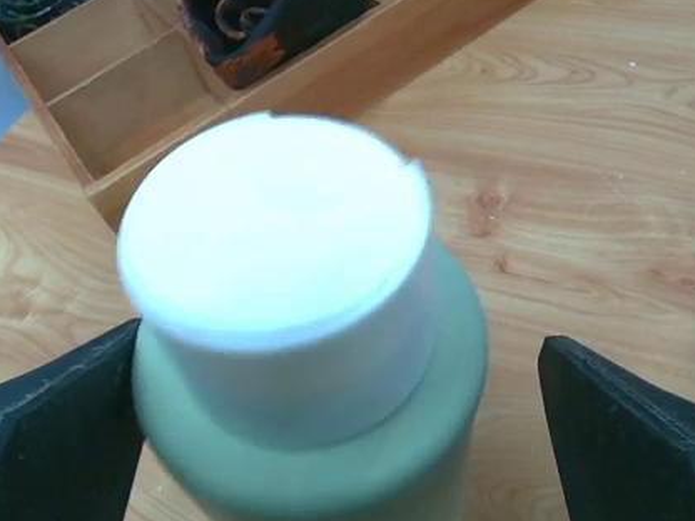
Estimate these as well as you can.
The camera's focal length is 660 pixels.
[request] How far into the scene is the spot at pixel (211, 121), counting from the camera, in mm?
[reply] 301 mm
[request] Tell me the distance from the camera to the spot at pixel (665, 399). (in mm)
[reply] 103 mm
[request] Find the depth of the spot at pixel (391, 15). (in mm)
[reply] 326 mm
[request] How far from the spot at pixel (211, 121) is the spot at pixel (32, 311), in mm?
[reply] 131 mm
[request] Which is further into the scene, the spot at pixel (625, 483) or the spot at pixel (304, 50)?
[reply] the spot at pixel (304, 50)
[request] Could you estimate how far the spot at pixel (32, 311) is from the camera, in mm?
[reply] 322 mm
